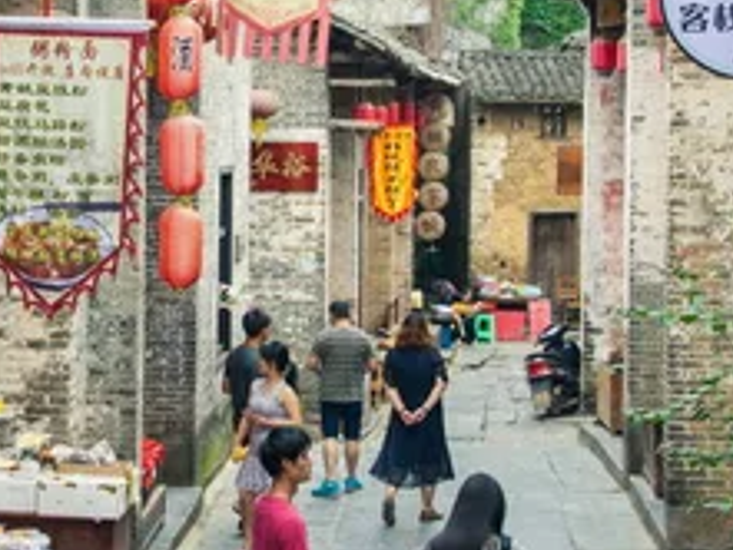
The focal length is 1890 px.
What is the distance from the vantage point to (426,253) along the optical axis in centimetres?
3532

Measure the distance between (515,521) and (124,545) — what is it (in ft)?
16.7

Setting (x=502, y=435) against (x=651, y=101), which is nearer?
(x=651, y=101)

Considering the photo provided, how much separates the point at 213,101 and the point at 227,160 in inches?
39.2

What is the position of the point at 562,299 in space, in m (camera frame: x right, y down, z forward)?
(3.57, 0.45, 35.56)

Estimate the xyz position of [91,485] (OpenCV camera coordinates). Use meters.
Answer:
(-1.63, 1.25, 11.15)

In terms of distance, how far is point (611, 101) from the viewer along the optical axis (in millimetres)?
21601

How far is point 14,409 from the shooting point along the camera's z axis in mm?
12309

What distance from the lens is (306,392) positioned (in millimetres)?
23019

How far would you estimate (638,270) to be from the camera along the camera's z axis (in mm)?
16229

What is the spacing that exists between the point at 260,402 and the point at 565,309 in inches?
861

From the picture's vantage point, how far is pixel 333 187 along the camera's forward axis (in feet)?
86.2

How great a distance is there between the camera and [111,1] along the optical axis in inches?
533

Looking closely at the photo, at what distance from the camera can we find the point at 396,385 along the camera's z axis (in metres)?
14.4

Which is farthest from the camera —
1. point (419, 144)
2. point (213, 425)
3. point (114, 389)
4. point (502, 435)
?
point (419, 144)

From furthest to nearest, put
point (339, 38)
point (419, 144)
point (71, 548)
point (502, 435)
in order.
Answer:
1. point (419, 144)
2. point (339, 38)
3. point (502, 435)
4. point (71, 548)

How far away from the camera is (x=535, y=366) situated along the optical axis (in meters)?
23.0

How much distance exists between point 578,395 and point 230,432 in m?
5.59

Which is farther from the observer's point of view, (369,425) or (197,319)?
(369,425)

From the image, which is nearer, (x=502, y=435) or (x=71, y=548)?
(x=71, y=548)

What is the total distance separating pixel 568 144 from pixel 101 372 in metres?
22.2

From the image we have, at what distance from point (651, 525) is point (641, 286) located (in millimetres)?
2008

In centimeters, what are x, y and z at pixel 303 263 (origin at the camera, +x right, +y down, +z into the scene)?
(-78, -14, 2346)
